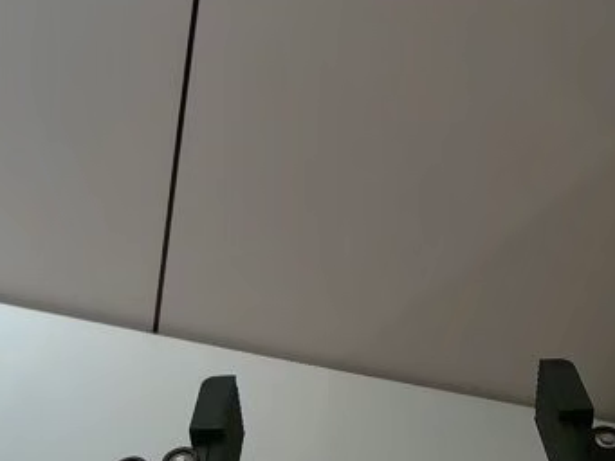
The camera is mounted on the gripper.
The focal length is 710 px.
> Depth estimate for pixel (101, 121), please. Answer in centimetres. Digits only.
55.7
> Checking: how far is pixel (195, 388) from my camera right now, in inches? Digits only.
22.3
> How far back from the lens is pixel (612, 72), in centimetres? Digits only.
49.0
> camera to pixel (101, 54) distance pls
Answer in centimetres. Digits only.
53.5
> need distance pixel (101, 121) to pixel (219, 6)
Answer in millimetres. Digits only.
130
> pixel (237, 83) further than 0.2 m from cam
yes
